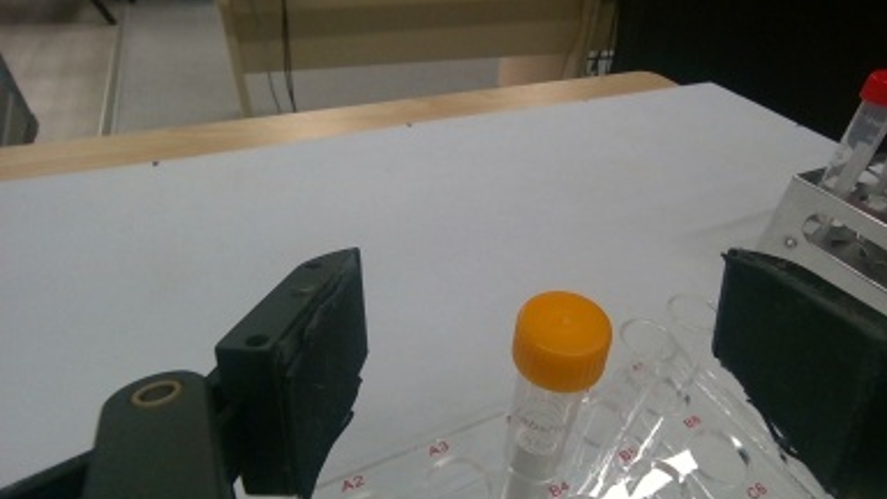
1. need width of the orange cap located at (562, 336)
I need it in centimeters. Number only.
2.0
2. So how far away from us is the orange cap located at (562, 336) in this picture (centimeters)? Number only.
10.7
